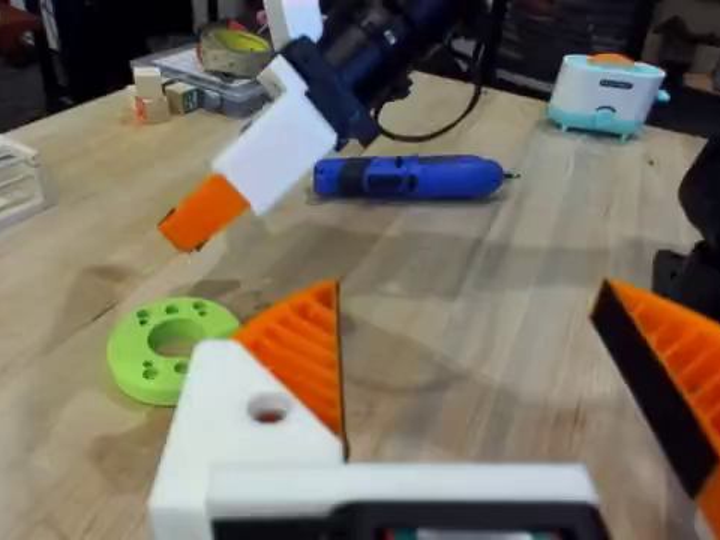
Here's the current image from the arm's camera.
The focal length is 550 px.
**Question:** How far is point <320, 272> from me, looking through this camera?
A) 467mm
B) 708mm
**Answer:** A)

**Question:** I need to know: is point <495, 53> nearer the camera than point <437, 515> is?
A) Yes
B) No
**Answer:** B)

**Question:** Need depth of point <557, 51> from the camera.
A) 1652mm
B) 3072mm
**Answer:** A)

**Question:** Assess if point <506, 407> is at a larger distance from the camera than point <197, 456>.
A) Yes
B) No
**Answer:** A)

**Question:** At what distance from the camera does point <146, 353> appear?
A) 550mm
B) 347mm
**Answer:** B)

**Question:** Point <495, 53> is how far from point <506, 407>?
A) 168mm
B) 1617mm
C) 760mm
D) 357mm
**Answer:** B)

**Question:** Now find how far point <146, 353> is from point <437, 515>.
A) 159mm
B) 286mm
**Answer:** B)

